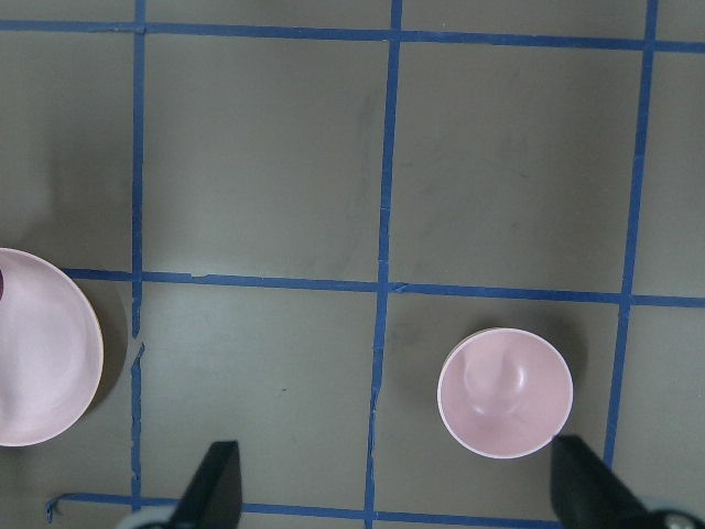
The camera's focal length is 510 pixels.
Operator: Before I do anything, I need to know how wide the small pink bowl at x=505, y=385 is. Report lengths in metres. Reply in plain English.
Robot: Side to side, the width of the small pink bowl at x=505, y=385 is about 0.120 m.
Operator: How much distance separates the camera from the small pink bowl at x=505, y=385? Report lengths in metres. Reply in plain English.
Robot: The camera's distance to the small pink bowl at x=505, y=385 comes out to 0.508 m.
